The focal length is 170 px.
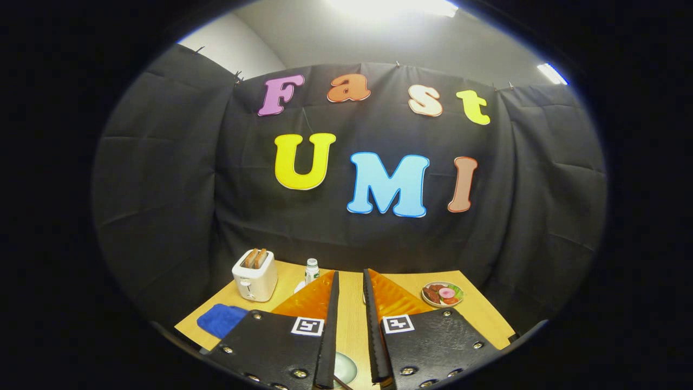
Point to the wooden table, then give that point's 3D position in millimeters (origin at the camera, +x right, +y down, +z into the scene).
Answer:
(351, 319), at (0, 488, 461)

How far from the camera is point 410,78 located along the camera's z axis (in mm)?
709

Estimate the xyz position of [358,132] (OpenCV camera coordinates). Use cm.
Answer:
(3.3, -34.1, 75.2)

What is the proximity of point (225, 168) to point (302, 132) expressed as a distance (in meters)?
0.505

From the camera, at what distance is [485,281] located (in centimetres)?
73.3

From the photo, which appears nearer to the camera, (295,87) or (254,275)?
(254,275)

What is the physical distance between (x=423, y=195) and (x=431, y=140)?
1.021 ft

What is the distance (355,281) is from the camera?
729 mm

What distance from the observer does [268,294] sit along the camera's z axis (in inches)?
18.82

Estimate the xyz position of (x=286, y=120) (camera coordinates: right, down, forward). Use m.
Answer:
(-0.332, -0.450, 0.760)

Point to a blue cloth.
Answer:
(221, 318)

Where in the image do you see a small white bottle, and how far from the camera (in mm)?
(311,269), 560 mm

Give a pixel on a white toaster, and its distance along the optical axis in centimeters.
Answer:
(254, 275), 43.4 centimeters

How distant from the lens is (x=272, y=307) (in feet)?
1.454

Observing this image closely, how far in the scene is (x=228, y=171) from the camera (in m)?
0.780

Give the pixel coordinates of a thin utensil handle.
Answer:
(342, 383)

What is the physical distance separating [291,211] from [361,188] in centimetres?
34.8

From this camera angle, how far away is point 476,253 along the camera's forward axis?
754 mm

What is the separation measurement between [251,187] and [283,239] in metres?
0.343

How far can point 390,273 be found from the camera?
2.667 ft
